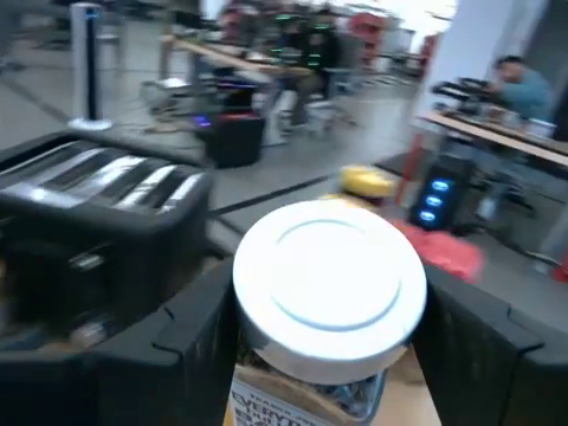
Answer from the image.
the white-lidded jar at [330, 282] depth: 9 cm
the white-lidded jar at [330, 282] measured width: 4 cm
